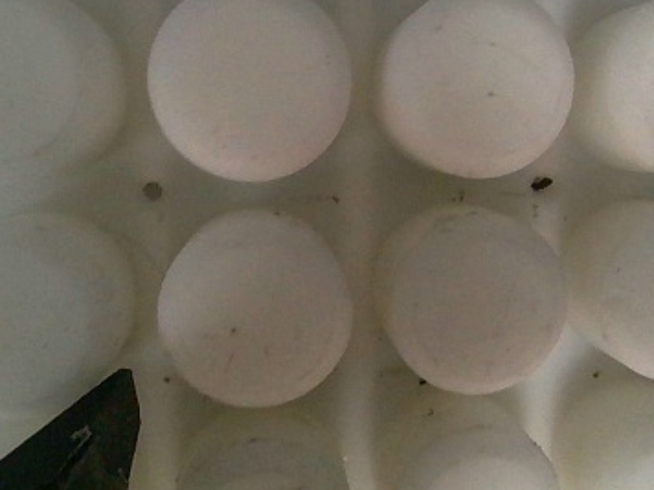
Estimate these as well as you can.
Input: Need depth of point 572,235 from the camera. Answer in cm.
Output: It's roughly 12.0 cm from the lens.
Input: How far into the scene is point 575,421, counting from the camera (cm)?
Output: I'd say 12.5 cm.
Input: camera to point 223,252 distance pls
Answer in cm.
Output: It's 10.2 cm away.
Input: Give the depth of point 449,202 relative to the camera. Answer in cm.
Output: Close to 11.4 cm.
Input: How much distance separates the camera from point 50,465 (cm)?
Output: The camera is 8.1 cm from point 50,465.
